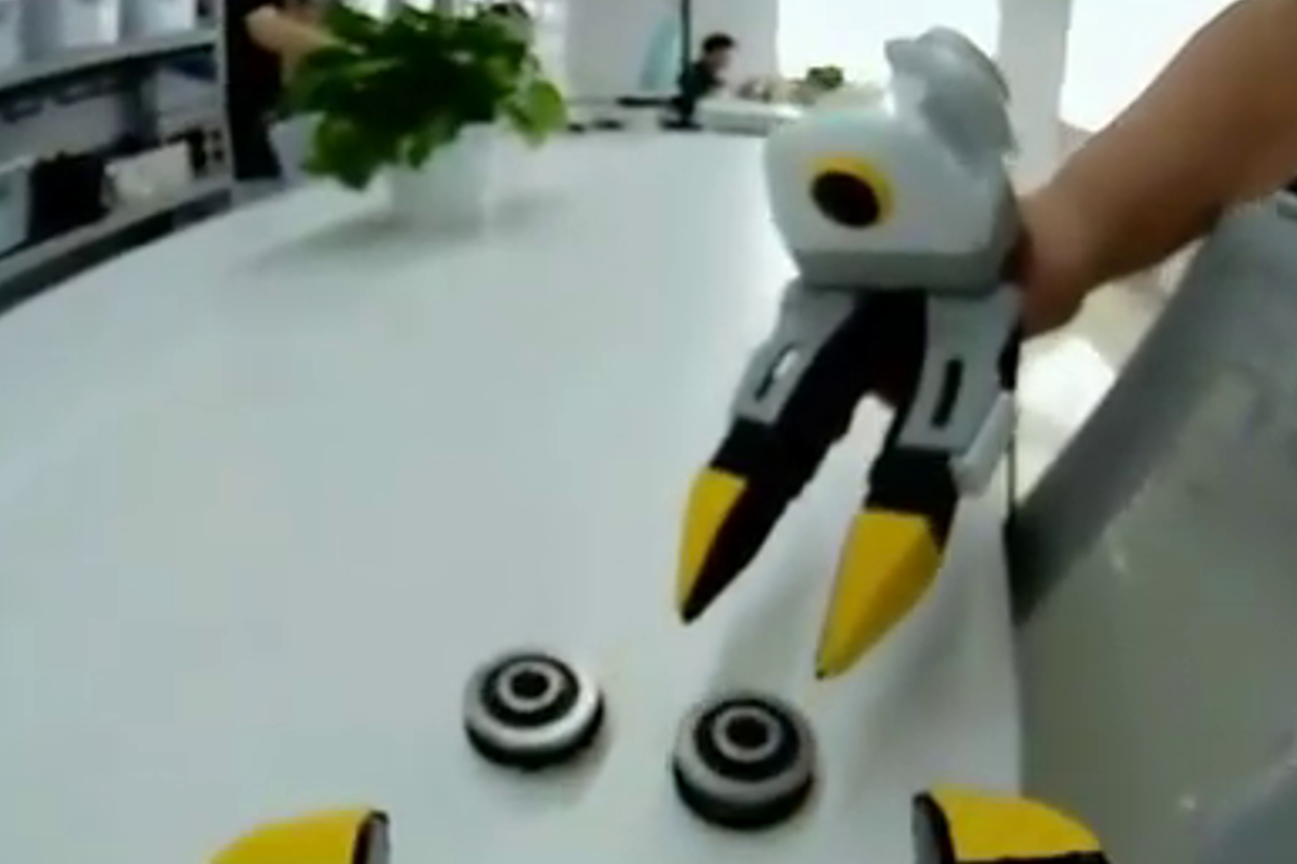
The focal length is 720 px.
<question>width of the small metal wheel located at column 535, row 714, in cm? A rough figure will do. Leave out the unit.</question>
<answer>4</answer>
